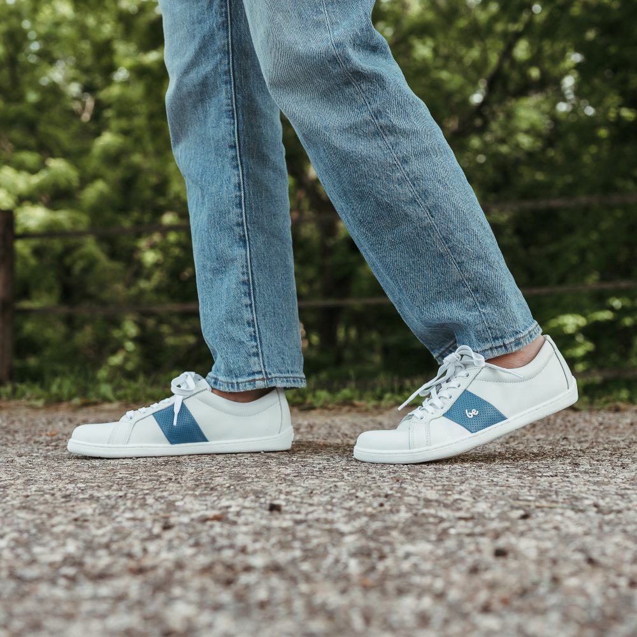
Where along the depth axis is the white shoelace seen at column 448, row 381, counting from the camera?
1.36m

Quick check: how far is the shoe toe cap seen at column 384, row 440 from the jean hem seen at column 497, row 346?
0.17m

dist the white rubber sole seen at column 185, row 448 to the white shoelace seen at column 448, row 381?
0.35m

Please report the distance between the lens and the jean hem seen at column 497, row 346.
1.32m

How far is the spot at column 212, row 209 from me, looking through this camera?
1.45m

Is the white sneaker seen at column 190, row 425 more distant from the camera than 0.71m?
Yes

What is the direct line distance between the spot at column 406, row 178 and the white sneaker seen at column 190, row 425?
0.42m

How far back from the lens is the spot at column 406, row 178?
1.30m

